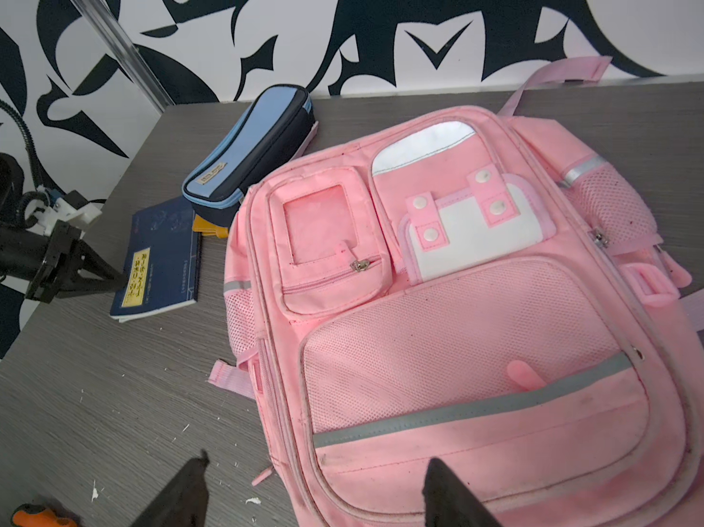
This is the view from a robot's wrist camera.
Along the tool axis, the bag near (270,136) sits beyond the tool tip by 43cm.
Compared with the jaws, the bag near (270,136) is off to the left.
